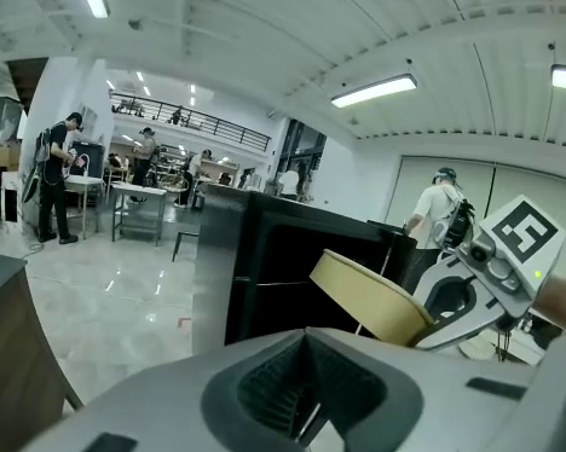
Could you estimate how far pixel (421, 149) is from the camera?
Approx. 263.2 centimetres.
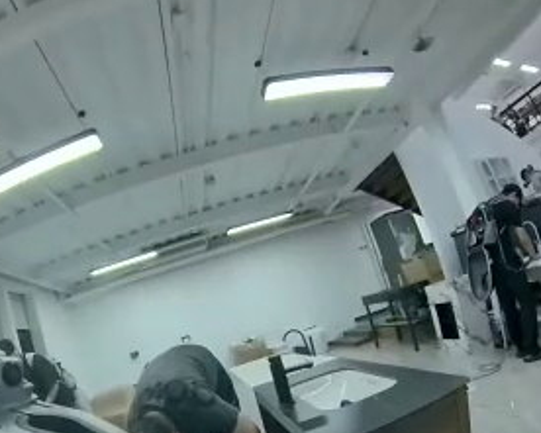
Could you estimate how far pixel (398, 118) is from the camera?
Approx. 389.2 centimetres.
